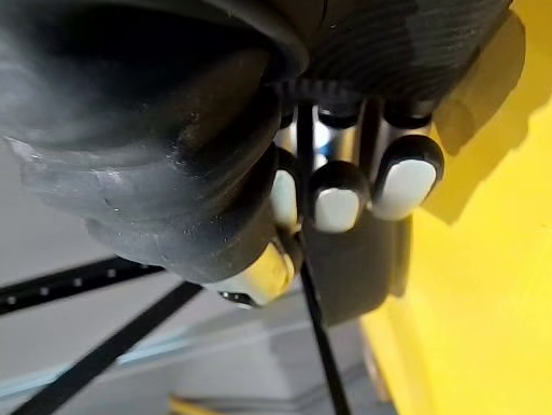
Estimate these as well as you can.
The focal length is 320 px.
From where this photo was taken, how far away is pixel <525, 41>? Answer in m.
0.115 m
what depth is pixel <433, 30> at
Answer in m.
0.076 m
From the viewpoint of this shot, is pixel <541, 137> under 0.3 m away?
yes
Depth estimate for pixel <159, 245>, please. Answer in m.
0.073 m
What's the z-distance of pixel <337, 67> from the camera? Answer in m.
0.086 m
distance camera pixel <386, 29>
Answer in m.
0.075 m
